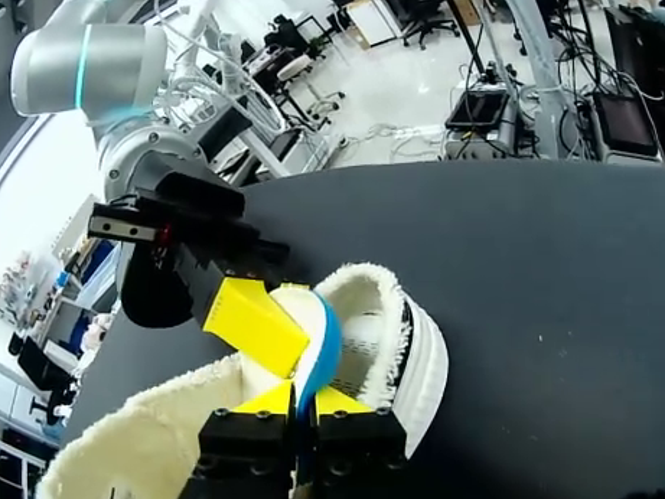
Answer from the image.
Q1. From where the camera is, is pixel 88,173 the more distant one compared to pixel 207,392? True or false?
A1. true

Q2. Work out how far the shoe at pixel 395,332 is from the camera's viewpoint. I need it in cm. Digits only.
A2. 10.7

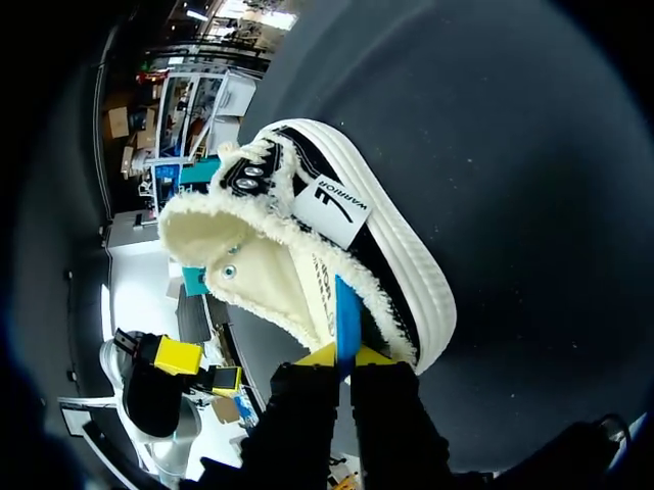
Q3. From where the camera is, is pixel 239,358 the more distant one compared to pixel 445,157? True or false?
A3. true

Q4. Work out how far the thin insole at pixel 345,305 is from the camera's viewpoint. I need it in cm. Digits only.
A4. 8.8

